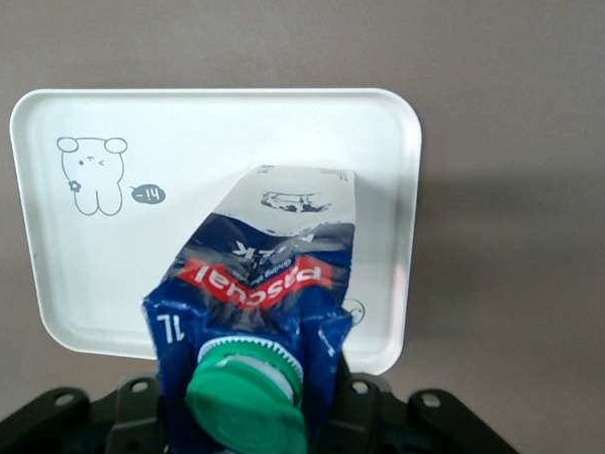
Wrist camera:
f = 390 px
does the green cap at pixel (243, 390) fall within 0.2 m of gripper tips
Yes.
